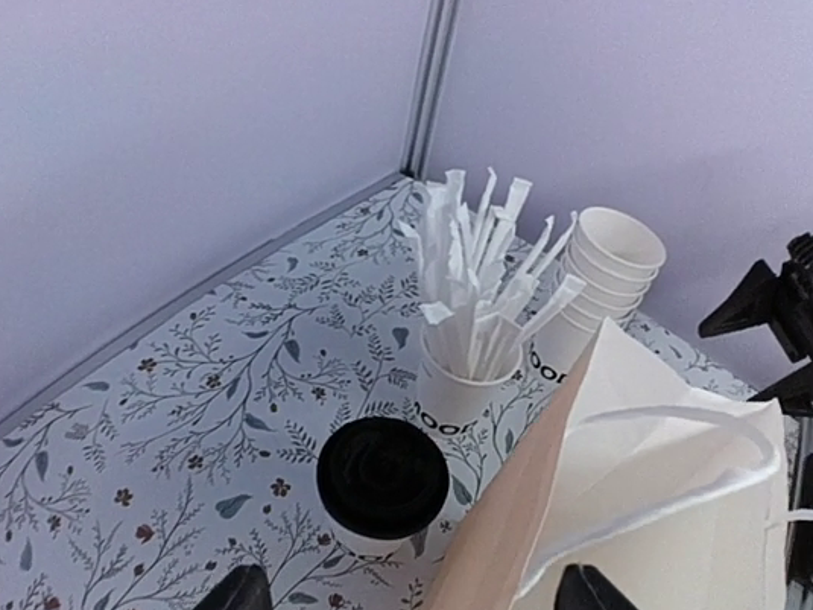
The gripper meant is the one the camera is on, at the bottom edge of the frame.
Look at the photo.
[INFO] fingertip-to-round black lid located at (382, 470) lateral offset: left 2.1 cm
[INFO] the round black lid located at (382, 470) forward offset from the fingertips along the gripper's axis: 19.4 cm
